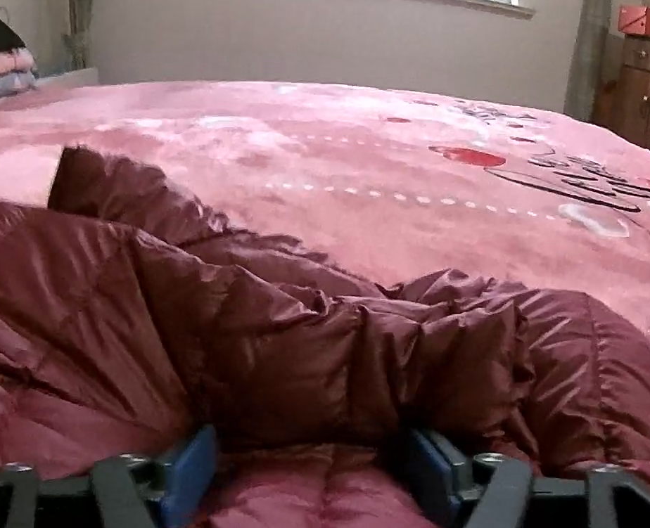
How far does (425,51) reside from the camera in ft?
6.937

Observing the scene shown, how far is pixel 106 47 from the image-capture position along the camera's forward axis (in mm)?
2069

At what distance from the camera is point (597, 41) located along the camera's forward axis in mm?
1980

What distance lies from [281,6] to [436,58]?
695 millimetres

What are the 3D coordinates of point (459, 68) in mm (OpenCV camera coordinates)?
(576, -870, 2136)

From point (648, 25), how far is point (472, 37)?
2.529 ft

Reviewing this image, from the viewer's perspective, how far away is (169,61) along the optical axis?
2116 mm

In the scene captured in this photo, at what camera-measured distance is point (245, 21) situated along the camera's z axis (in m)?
2.065

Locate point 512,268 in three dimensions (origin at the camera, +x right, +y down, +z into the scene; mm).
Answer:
(111, 1, 297)

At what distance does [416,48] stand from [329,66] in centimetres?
37.8

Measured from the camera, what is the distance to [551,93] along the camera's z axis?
7.087ft

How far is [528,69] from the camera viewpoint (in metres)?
2.123

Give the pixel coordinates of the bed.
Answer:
(343,147)

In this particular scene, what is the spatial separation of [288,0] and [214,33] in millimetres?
341

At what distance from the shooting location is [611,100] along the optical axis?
6.467 ft
